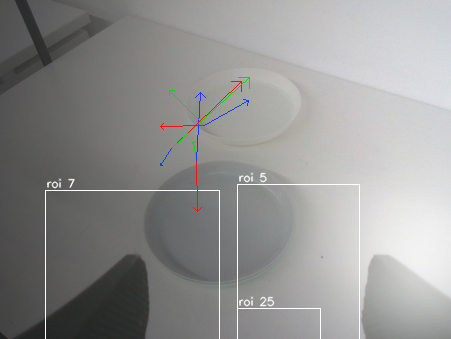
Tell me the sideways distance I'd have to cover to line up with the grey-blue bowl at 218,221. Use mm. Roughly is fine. left by 29
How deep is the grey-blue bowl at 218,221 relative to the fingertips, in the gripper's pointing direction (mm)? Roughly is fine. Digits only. 380
